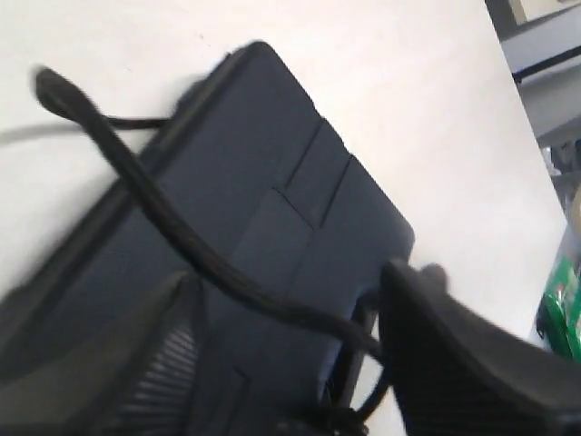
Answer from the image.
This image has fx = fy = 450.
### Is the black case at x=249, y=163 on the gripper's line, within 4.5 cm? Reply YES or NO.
YES

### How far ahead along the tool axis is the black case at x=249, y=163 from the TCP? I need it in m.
0.163 m

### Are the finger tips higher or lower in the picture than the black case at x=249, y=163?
lower

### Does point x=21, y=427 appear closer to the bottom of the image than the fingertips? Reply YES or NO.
YES

